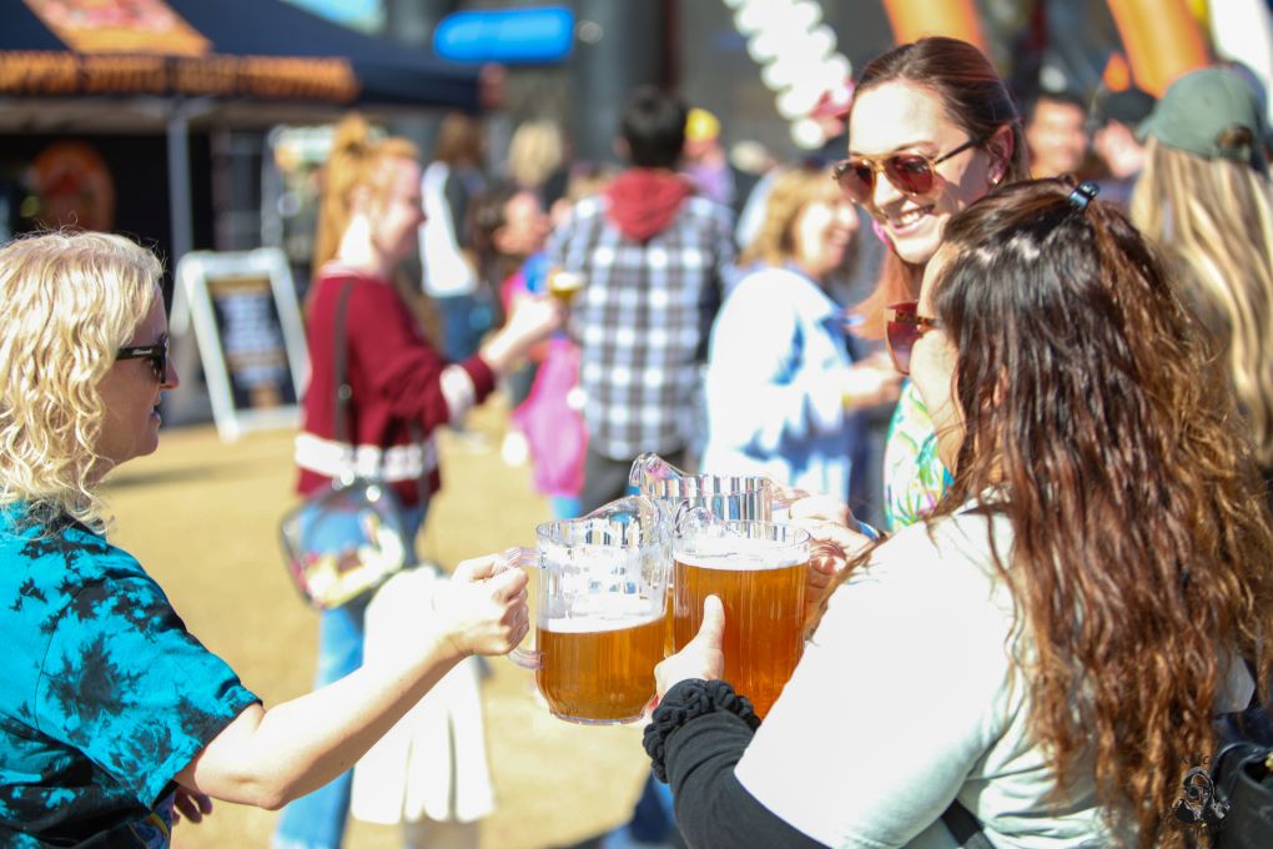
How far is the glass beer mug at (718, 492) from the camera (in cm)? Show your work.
Edge pixels: (628, 478), (788, 511)
Real size ≈ 22.4 cm
Size in the image = √((788 − 628)² + (511 − 478)²) = 163 px
Focal length ≈ 1340 px
Distance from the camera = focal length × real size / size in the image = 1340 × 22.4 / 163 = 184.1 cm
